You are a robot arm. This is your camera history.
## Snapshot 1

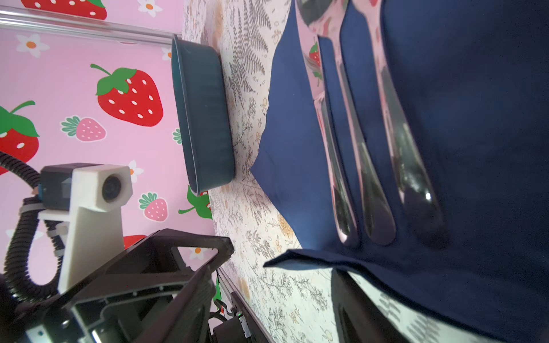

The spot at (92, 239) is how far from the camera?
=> Estimated at 15.0 centimeters.
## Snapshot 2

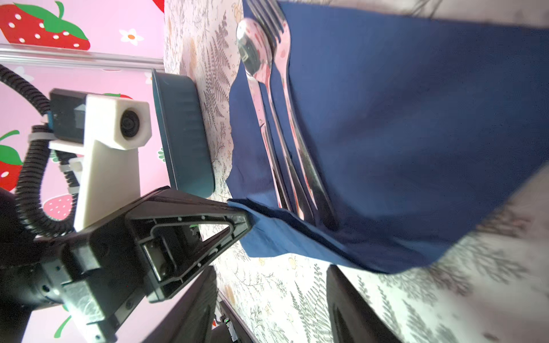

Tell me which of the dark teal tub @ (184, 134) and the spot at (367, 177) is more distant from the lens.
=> I think the dark teal tub @ (184, 134).
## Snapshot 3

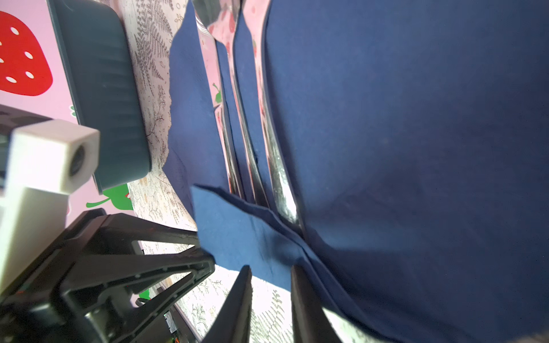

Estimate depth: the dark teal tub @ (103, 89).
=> 23.5 centimeters from the camera.
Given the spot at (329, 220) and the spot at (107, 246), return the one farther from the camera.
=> The spot at (107, 246) is further.
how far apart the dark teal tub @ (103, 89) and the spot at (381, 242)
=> About 31.7 centimeters.
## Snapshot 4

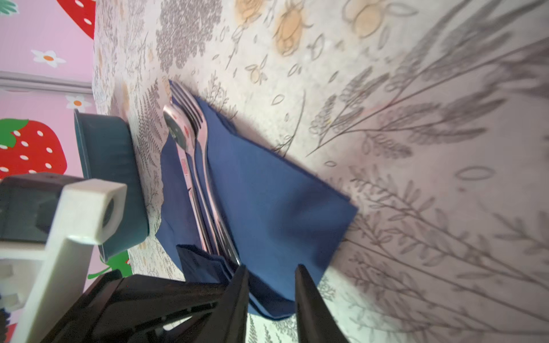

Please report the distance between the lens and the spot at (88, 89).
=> Somewhere near 63.5 centimeters.
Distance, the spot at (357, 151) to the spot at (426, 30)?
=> About 4.3 centimeters.
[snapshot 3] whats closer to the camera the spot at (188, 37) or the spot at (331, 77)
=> The nearer one is the spot at (331, 77).
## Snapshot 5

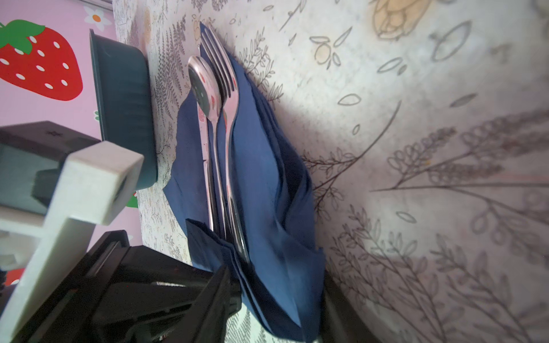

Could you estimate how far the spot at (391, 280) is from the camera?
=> Somewhere near 7.1 centimeters.
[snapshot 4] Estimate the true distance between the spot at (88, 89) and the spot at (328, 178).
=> I'd say 86.7 centimeters.
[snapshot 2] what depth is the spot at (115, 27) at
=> Somewhere near 56.5 centimeters.
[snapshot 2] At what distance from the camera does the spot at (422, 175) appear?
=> That's 7.8 centimeters.
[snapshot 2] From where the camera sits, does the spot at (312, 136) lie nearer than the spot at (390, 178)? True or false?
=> False
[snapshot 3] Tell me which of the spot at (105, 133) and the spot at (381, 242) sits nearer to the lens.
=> That would be the spot at (381, 242).
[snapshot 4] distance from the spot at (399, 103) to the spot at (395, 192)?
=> roughly 3.1 centimeters
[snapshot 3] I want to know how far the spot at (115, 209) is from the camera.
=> Roughly 56.6 centimeters.
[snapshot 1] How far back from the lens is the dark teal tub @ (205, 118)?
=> The dark teal tub @ (205, 118) sits about 29.1 centimeters away.
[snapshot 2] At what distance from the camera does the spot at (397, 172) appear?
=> Roughly 8.6 centimeters from the viewpoint.
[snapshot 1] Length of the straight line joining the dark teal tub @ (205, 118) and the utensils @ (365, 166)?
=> Best guess: 24.7 centimeters.
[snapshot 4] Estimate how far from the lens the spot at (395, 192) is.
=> 7.4 centimeters.
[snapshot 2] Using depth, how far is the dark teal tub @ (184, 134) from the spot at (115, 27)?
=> I'd say 51.2 centimeters.
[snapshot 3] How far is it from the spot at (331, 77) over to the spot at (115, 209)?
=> 70.6 centimeters or so.
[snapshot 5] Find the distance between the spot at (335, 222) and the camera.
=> The spot at (335, 222) sits about 8.6 centimeters away.
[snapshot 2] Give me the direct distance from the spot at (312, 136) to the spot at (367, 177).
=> Approximately 4.1 centimeters.
